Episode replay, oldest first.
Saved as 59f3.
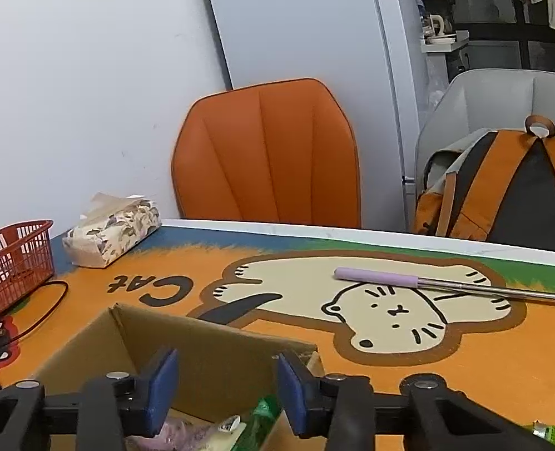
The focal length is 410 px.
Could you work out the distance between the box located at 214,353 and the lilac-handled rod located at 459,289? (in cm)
26.2
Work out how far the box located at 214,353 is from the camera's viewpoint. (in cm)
24.0
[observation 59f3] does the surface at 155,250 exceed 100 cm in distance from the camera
nope
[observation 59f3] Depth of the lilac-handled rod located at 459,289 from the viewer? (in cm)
38.2
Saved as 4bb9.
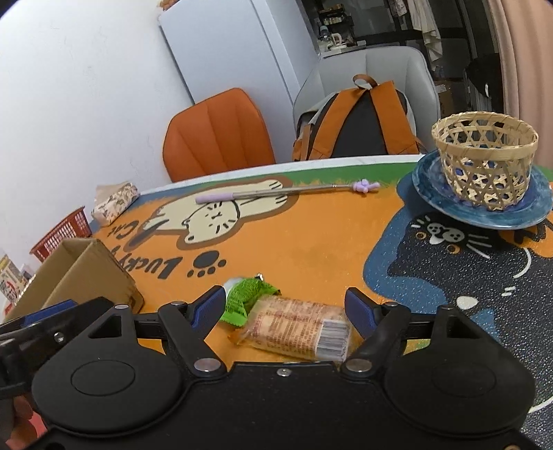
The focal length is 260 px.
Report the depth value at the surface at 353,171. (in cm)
35.4
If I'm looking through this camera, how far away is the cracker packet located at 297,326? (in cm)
16.3
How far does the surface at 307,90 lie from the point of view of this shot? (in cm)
74.3
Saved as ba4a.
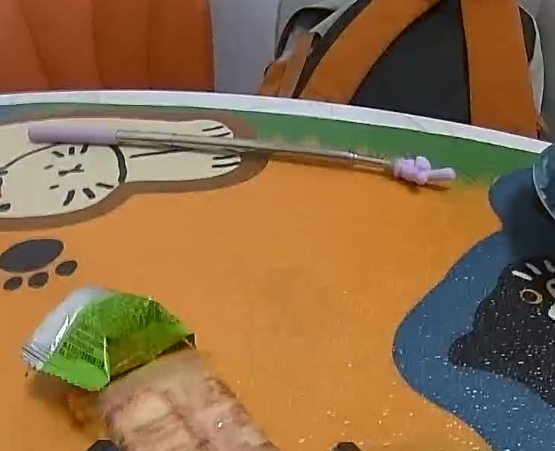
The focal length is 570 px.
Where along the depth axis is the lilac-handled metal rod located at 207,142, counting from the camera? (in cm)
36.0
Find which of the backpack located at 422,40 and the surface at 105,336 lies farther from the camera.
backpack located at 422,40
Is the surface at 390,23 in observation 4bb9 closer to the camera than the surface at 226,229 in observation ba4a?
nope
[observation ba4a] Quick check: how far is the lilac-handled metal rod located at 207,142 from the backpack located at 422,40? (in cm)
36.9
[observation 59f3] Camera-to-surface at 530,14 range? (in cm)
224.4
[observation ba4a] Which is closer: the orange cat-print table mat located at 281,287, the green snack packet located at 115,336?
green snack packet
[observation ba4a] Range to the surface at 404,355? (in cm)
20.0
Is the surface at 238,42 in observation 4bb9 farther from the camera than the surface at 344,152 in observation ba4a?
yep
